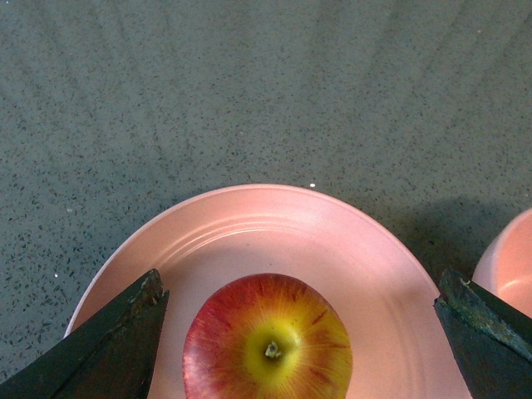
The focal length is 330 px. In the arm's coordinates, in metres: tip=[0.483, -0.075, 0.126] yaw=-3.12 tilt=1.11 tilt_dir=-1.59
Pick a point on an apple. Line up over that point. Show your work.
Apple: pixel (268, 344)
Where the gripper would land: (280, 305)
Offset right in the image ≈ -0.004 m
Offset up in the image ≈ -0.014 m
Image right, in the arm's axes = (cos(yaw), sin(yaw)) = (cos(-3.12), sin(-3.12)) = (-1.000, -0.022)
Image up, in the arm's axes = (-sin(yaw), cos(yaw)) = (0.022, -1.000)
Move = offset right × image right + offset up × image up = -0.004 × (-1.000, -0.022) + (-0.014) × (0.022, -1.000) = (0.004, 0.014) m
Target = tip + move = (0.483, -0.075) + (0.004, 0.014) = (0.487, -0.061) m
Length of the move = √(0.004² + 0.014²) = 0.015 m
Lined up already (within 0.02 m)? 0.015 < 0.02, so yes
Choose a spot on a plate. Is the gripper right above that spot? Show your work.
Plate: pixel (349, 241)
Where the gripper would land: (280, 305)
Offset right in the image ≈ 0.051 m
Offset up in the image ≈ 0.056 m
Image right, in the arm's axes = (cos(yaw), sin(yaw)) = (cos(-3.12), sin(-3.12)) = (-1.000, -0.022)
Image up, in the arm's axes = (-sin(yaw), cos(yaw)) = (0.022, -1.000)
Move = offset right × image right + offset up × image up = 0.051 × (-1.000, -0.022) + 0.056 × (0.022, -1.000) = (-0.050, -0.057) m
Target = tip + move = (0.483, -0.075) + (-0.050, -0.057) = (0.433, -0.132) m
Length of the move = √((-0.050)² + (-0.057)²) = 0.076 m
Lined up (within 0.02 m)? 0.076 ≥ 0.02, so no
